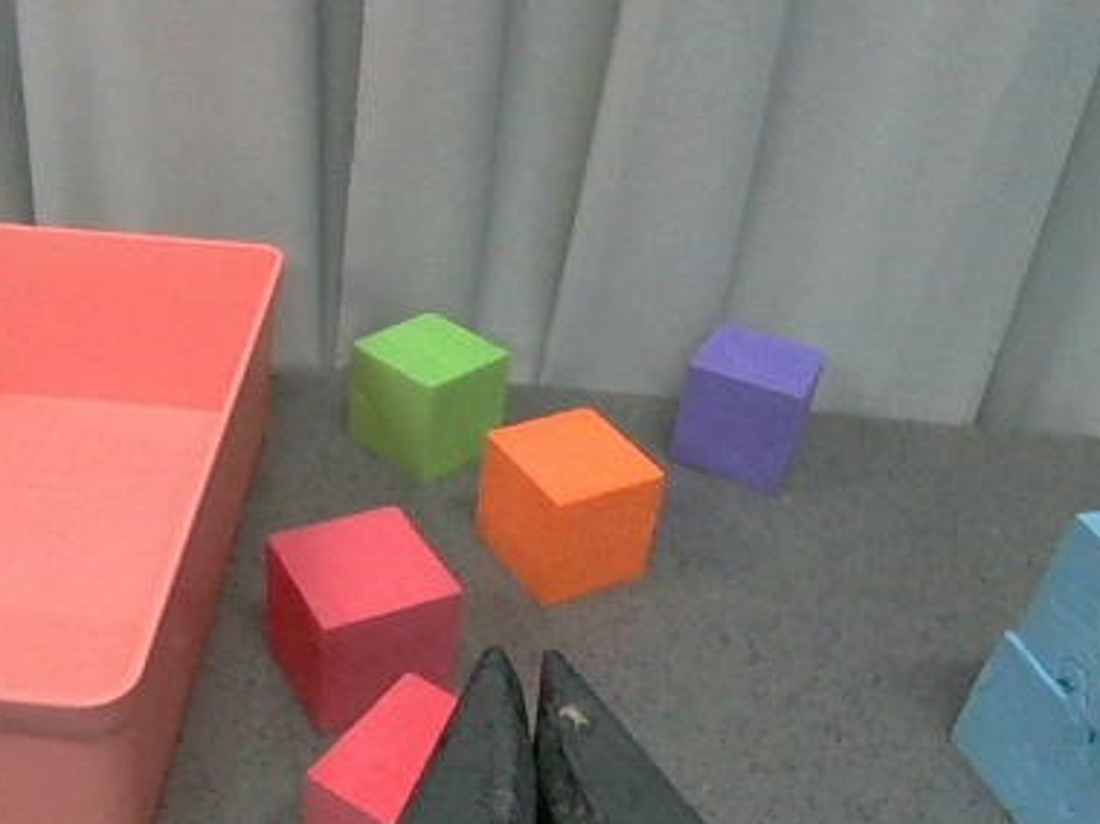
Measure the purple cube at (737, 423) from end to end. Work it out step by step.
Actual span ≈ 7.9 cm
Opposite edges: (721, 473), (767, 335)
Span in the image = sqrt((767 - 721)^2 + (473 - 335)^2) = 145 px
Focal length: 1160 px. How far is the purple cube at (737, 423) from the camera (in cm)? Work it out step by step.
Depth = focal length * actual span / span in the image = 1160 * 7.9 / 145 = 63.2 cm
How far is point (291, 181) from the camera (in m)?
0.65
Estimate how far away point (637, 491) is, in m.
0.52
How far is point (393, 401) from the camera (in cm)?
60.5
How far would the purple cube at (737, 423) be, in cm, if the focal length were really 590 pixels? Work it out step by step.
Depth = focal length * actual span / span in the image = 590 * 7.9 / 145 = 32.1 cm
